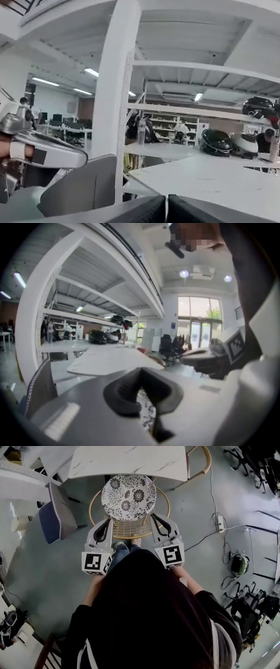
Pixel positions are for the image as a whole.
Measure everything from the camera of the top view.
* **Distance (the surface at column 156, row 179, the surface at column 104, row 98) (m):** 0.9
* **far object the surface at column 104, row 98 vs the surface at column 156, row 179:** surface at column 104, row 98
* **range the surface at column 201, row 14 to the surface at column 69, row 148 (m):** 2.2
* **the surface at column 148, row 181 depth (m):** 0.5
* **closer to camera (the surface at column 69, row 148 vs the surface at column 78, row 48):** surface at column 69, row 148
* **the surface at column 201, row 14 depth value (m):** 1.6
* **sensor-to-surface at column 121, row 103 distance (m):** 1.3
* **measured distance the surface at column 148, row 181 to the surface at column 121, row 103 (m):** 0.9
